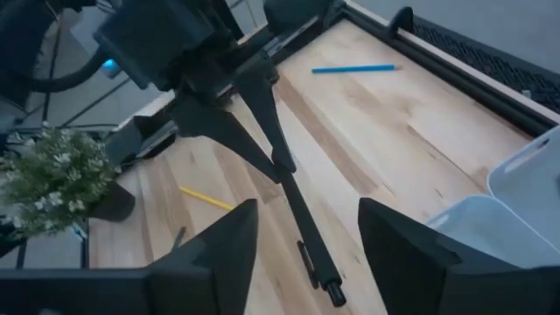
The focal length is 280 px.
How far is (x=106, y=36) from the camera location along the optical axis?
0.14 m

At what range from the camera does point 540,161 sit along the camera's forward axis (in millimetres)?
327

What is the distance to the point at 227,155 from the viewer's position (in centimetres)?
56.0

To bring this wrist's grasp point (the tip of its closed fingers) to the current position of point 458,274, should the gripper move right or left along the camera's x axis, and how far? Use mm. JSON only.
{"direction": "right", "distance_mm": 24}

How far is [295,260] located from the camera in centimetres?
40.6

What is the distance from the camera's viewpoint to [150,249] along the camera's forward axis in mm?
512

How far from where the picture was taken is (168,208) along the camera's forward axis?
1.794 ft

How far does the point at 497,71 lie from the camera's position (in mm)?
729

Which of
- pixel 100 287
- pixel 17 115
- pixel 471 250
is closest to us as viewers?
pixel 100 287

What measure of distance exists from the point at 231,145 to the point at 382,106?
1.168 ft

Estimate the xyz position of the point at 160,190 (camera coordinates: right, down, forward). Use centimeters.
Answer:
(-24.7, 6.5, 58.1)

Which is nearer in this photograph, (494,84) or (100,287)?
(100,287)

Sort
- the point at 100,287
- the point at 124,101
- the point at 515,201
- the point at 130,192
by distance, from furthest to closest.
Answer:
the point at 124,101 → the point at 130,192 → the point at 515,201 → the point at 100,287

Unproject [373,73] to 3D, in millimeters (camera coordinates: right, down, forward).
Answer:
(172, -157, 526)

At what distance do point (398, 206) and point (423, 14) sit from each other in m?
1.82

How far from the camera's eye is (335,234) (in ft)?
1.32

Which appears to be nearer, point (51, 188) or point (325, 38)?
point (51, 188)

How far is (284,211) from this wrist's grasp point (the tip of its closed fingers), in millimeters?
348

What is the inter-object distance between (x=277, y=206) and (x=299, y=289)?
0.427 ft

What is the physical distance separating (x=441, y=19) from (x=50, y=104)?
388.8 centimetres

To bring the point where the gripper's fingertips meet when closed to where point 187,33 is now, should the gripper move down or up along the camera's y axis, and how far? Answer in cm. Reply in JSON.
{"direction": "up", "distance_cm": 7.9}

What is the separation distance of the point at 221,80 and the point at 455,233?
328mm

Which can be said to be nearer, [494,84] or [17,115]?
[494,84]

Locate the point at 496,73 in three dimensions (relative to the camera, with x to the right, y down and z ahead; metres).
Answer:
(0.558, -0.219, 0.726)

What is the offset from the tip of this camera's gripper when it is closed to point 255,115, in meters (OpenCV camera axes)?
(-0.029, -0.049, 0.092)

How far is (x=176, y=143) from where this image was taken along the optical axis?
64.0 cm

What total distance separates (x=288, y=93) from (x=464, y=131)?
321mm
